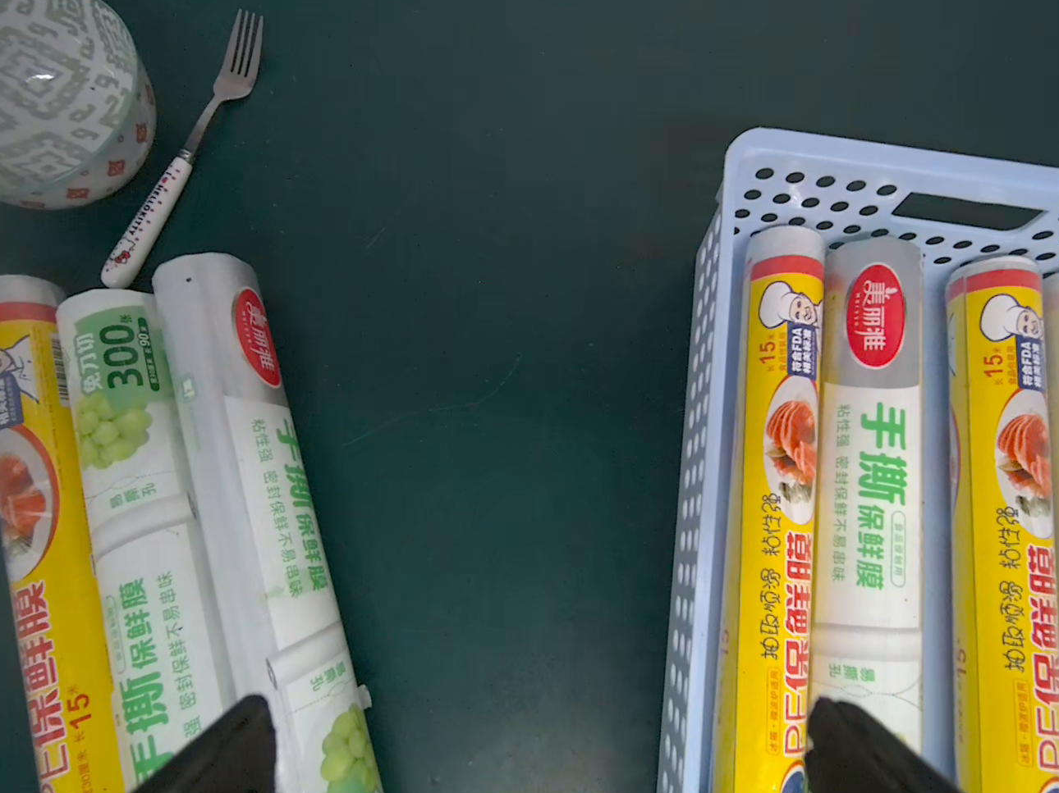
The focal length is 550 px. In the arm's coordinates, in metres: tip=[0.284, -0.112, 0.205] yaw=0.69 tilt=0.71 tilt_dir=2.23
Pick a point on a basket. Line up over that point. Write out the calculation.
Basket: pixel (774, 181)
Where the gripper would land: (543, 628)
Error right in the picture: about 0.110 m
Error up in the picture: about 0.197 m
Picture right, in the arm's axes = (cos(yaw), sin(yaw)) = (cos(0.69), sin(0.69)) = (0.771, 0.637)
Picture up, in the arm's axes = (-sin(yaw), cos(yaw)) = (-0.637, 0.771)
Move = error right * picture right + error up * picture up = 0.110 * (0.771, 0.637) + 0.197 * (-0.637, 0.771) = (-0.041, 0.222) m
Goal = tip + move = (0.284, -0.112) + (-0.041, 0.222) = (0.243, 0.110) m
Length of the move = sqrt((-0.041)^2 + 0.222^2) = 0.226 m
Already lined up (within 0.02 m)? 0.226 >= 0.02, so no
